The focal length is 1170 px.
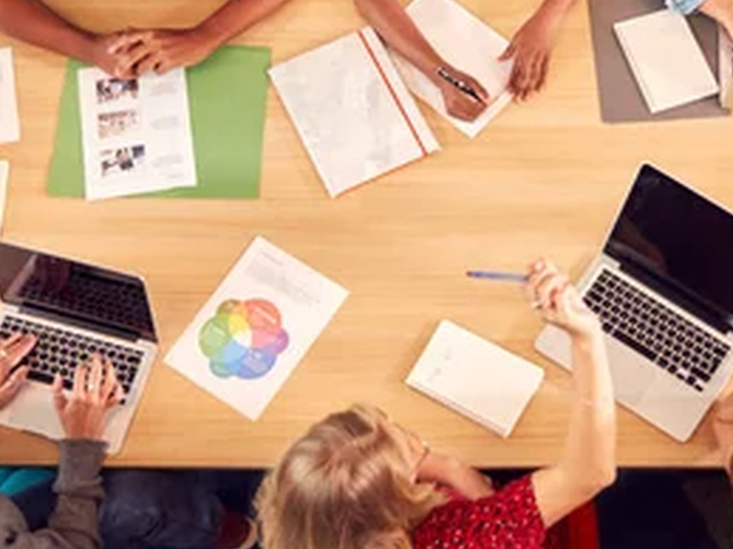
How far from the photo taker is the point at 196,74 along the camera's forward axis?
2251mm

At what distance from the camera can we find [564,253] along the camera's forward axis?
2036 mm

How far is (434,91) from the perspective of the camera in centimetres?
218

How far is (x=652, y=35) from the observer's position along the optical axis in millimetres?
2186

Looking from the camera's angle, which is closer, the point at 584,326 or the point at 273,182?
the point at 584,326

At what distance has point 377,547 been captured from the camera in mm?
1637

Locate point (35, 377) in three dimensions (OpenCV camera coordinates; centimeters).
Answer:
(-55, 17, 204)

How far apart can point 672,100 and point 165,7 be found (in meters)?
1.00

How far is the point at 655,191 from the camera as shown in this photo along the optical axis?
202 cm

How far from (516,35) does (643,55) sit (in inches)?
9.7

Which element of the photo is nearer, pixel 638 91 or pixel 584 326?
pixel 584 326

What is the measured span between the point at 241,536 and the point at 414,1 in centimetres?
121

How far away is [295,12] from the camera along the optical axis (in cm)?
230

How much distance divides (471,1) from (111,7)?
0.70 m

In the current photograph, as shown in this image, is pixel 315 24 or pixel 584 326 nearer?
pixel 584 326

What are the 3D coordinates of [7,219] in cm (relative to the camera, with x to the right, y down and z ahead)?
(-64, -10, 216)

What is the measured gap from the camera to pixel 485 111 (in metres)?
2.14

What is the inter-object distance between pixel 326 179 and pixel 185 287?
31 cm

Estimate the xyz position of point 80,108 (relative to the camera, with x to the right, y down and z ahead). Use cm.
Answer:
(-53, -31, 224)

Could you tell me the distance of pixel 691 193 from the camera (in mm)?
2017

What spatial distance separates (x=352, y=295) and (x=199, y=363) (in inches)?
11.1
